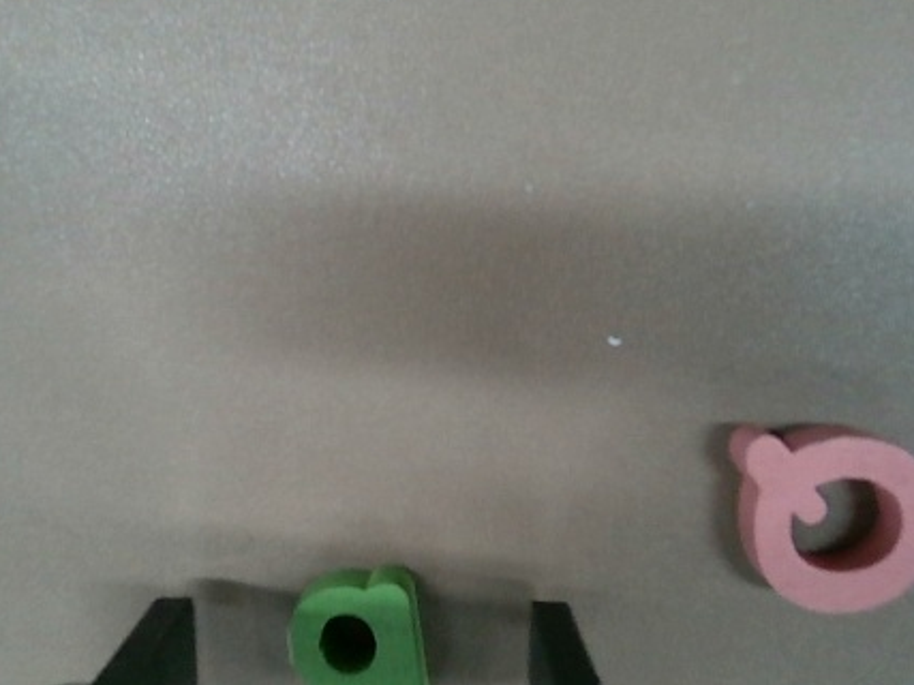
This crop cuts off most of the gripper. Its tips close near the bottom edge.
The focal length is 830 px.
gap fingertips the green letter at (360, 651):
7 millimeters
